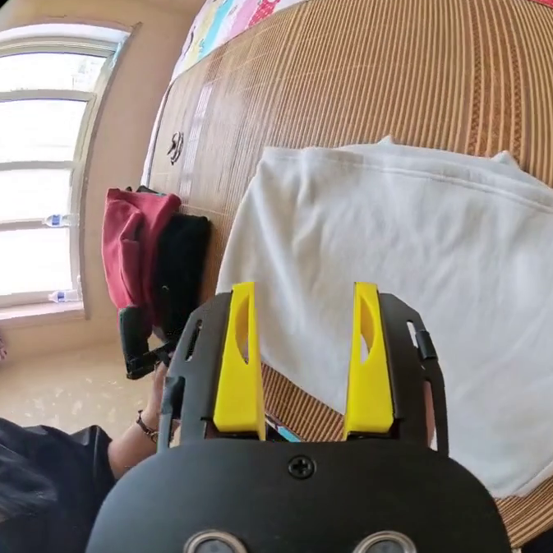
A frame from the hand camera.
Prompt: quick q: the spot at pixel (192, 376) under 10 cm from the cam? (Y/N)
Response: Y

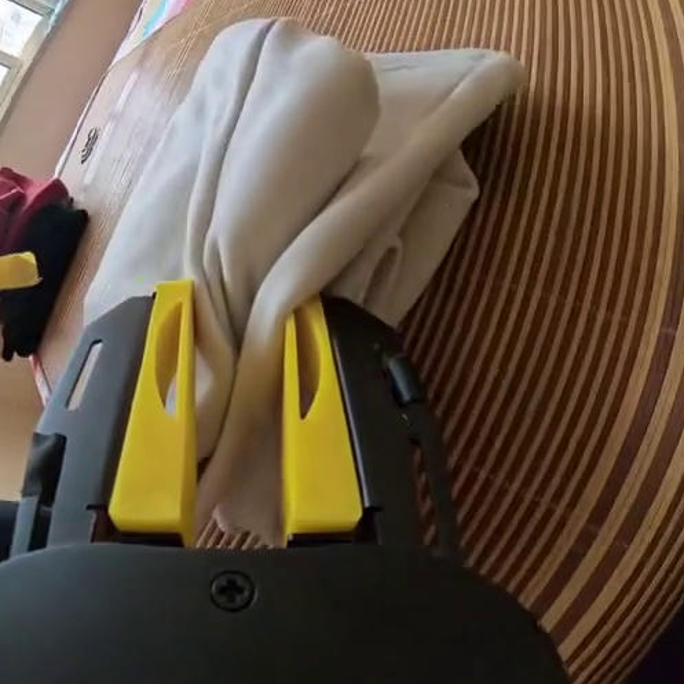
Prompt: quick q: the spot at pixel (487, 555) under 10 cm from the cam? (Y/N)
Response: N

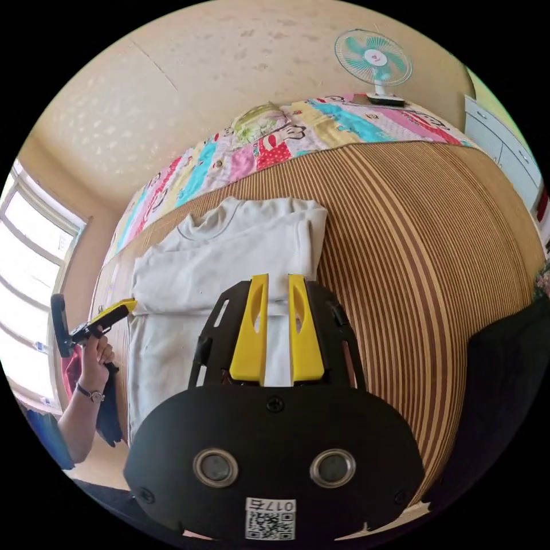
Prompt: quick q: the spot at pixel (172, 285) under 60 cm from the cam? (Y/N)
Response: Y

